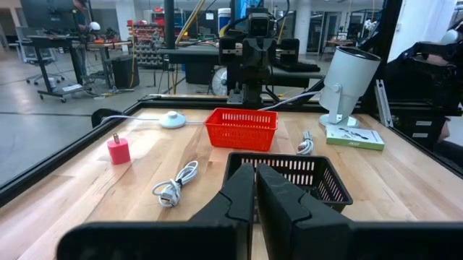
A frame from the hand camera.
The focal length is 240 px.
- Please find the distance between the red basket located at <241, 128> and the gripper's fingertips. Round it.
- Distance from the claw tips to the red basket located at <241, 128> is estimated at 38 cm.
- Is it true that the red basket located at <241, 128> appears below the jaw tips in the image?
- No.
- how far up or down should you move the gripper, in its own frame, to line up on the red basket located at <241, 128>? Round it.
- The up/down offset of the red basket located at <241, 128> from the tool axis, in the gripper frame, is 11 cm down.
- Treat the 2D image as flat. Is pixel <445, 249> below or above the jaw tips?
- Pixel <445, 249> appears below the jaw tips in the 2D image.
